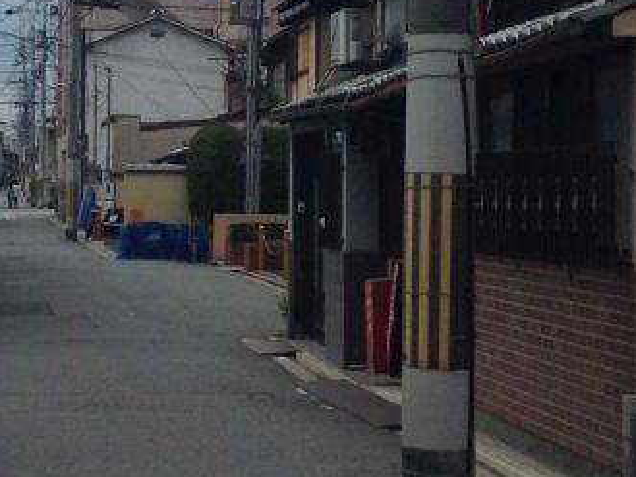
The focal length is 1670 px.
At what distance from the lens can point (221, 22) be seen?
6631 cm

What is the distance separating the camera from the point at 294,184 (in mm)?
22225

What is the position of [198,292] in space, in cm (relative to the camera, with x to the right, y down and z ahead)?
(-224, 101, 3121)

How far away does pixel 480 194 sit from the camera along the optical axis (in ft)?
43.3

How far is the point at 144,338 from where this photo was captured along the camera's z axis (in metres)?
21.5

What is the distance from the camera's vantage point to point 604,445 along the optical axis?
10.8 meters

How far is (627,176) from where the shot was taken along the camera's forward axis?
1067 centimetres

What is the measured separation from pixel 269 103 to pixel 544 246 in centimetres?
3527

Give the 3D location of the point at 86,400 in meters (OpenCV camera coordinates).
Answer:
(-2.08, 1.46, 14.97)

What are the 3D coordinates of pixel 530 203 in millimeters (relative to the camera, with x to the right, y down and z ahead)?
(1494, -252, 11992)

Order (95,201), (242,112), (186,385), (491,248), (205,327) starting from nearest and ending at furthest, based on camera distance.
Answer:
(491,248) < (186,385) < (205,327) < (242,112) < (95,201)

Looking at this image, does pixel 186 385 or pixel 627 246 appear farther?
pixel 186 385

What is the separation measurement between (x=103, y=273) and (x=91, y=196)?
2403 centimetres

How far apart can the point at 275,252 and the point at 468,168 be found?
92.1ft

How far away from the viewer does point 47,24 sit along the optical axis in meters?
75.8

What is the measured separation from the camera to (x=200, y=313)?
1034 inches

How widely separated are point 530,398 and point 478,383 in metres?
1.22

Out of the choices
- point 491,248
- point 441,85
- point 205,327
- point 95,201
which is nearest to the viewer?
point 441,85

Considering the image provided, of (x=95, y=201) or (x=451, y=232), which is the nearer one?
(x=451, y=232)

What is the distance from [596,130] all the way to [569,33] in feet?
4.95

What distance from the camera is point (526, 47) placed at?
36.8ft

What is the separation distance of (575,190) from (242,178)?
3555 centimetres
